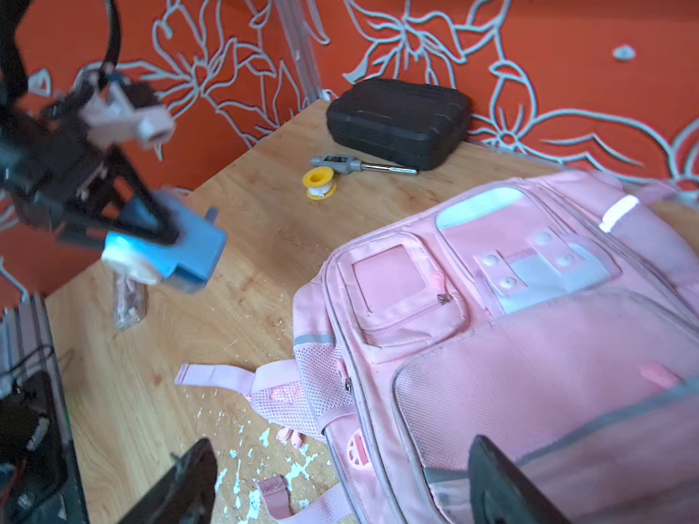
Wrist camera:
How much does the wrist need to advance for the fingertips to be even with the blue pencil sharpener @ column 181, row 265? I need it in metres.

around 0.194 m

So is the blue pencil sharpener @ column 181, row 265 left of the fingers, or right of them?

left

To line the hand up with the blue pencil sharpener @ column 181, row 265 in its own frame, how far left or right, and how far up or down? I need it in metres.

left by 0.137 m, down by 0.038 m

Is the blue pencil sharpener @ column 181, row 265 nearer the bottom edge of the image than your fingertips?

no

